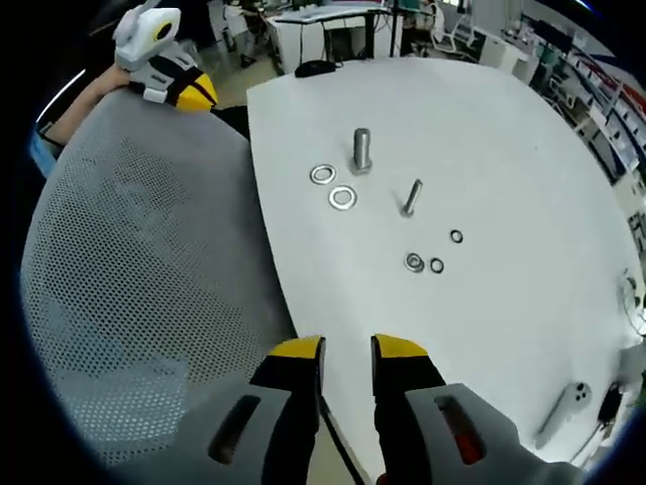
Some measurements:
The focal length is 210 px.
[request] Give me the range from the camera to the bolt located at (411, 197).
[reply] 22.2 centimeters.
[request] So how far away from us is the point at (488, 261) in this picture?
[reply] 22.3 centimeters.
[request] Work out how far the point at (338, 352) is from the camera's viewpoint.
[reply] 19.9 centimeters.
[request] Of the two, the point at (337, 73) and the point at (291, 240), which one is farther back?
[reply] The point at (337, 73).
